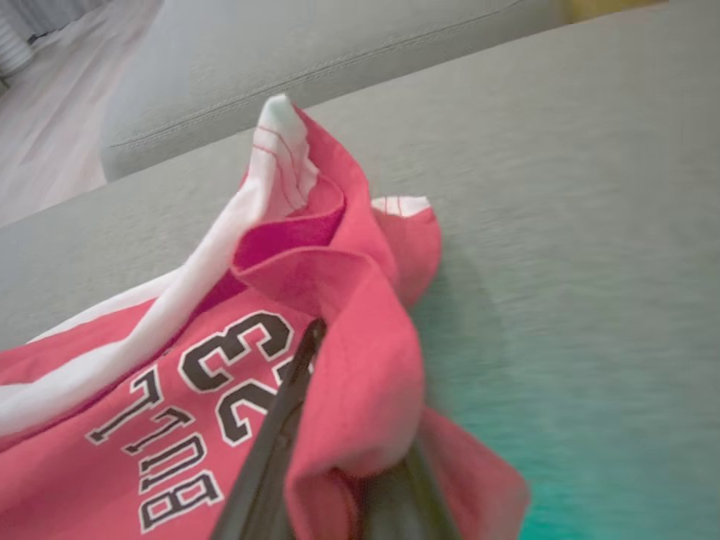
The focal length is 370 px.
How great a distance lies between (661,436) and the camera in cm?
9.8

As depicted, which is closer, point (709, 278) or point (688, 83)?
point (709, 278)

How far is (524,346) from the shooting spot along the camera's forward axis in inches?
4.69

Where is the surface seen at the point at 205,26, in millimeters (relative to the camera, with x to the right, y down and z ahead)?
(-192, -301, 461)

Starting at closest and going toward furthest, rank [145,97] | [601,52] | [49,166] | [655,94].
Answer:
[655,94], [601,52], [145,97], [49,166]

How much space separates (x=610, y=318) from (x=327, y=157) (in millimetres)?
103

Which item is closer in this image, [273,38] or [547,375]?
[547,375]

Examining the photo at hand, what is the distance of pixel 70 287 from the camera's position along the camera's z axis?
0.622 ft

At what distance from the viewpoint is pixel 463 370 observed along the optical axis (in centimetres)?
11.8

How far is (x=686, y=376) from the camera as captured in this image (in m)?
0.10

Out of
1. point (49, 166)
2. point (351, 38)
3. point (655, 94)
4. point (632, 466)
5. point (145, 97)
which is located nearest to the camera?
point (632, 466)

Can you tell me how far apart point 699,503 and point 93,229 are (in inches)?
11.92

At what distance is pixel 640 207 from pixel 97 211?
0.30 metres

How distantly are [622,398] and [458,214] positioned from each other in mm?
86

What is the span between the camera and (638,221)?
139mm

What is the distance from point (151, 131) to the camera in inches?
15.88

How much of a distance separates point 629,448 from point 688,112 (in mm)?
155

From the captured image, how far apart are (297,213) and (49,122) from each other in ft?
6.85

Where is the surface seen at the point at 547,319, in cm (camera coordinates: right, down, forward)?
(6.1, 1.6, 12.3)

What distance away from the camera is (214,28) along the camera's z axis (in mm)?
446

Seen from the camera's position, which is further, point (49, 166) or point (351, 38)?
point (49, 166)

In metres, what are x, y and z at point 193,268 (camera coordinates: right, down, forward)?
(-0.051, 0.000, 0.111)

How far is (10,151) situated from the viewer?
1.50 meters
